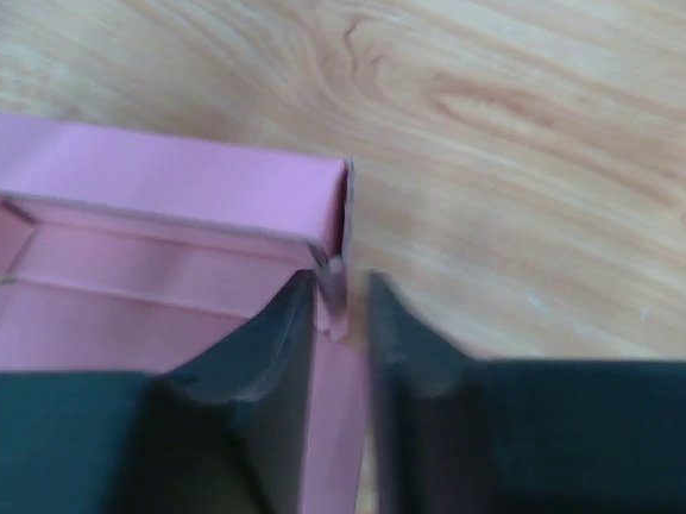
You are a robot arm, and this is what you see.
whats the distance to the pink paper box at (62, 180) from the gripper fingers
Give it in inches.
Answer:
3 inches
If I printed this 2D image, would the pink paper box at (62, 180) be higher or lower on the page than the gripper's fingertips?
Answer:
higher
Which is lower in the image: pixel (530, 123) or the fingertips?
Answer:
the fingertips
